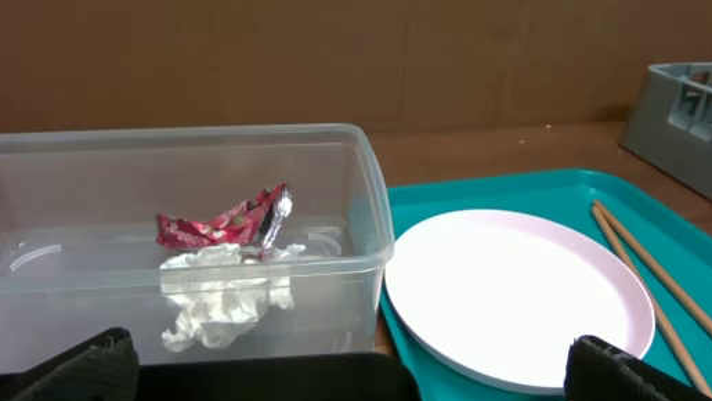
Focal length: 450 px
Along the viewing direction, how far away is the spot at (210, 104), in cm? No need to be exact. About 57 centimetres.
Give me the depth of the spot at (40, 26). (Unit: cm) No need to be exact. Estimated at 50 centimetres.
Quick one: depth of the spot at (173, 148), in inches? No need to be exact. 14 inches.
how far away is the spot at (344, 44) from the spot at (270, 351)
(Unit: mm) ~408 millimetres
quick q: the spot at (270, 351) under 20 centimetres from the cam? No
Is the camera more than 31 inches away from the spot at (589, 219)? No
